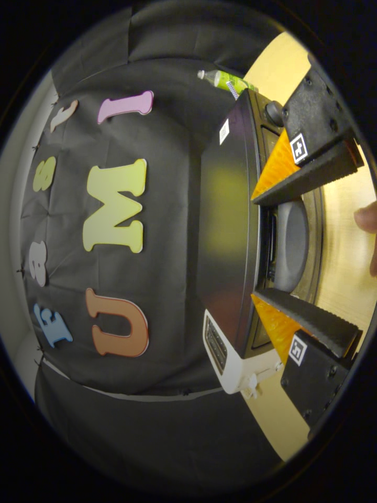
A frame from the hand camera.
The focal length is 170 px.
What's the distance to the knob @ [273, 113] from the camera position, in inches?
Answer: 4.8
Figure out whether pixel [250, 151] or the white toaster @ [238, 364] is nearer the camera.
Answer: pixel [250, 151]
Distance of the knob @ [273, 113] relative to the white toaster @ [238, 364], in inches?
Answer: 13.7
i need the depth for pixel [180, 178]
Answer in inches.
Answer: 22.2
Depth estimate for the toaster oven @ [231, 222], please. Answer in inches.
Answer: 7.8
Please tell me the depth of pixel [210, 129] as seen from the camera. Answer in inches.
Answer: 21.9
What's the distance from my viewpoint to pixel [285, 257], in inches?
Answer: 4.7
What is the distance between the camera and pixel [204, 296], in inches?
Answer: 12.2
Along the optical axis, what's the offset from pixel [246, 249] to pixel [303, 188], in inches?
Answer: -3.2
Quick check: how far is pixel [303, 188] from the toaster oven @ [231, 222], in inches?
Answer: 4.7
